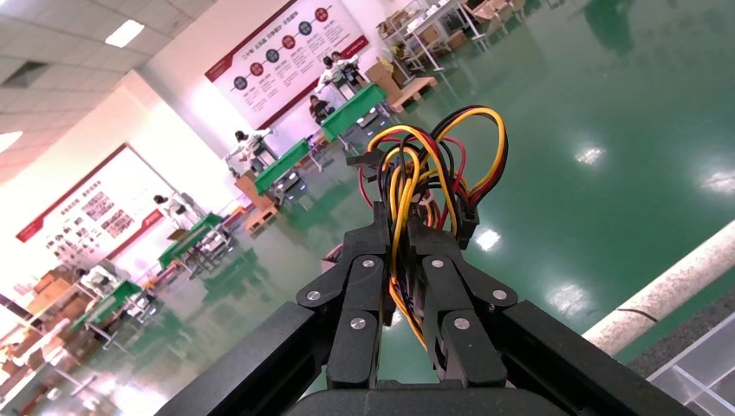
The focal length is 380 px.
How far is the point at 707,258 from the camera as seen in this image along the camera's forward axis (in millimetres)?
338

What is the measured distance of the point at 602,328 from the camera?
1.145 feet

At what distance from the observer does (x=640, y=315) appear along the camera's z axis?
33.7 centimetres

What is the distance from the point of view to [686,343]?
362mm

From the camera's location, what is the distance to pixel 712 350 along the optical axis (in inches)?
12.53

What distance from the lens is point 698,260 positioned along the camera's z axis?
34.1 centimetres
